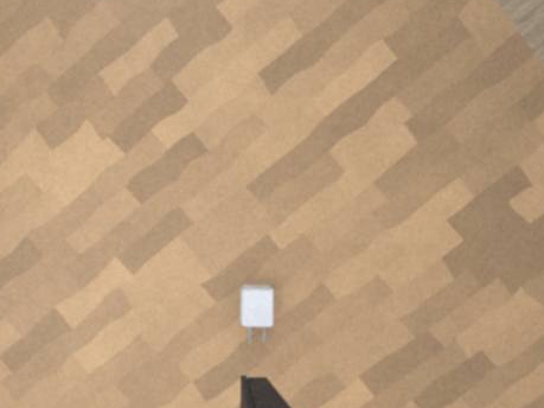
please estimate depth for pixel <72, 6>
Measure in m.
0.38 m.
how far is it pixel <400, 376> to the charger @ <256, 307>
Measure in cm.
15 cm.
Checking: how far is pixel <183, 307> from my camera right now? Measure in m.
0.40 m.
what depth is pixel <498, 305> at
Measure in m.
0.44 m.
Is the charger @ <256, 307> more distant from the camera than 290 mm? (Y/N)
Y.
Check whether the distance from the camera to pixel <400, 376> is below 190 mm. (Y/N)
N.
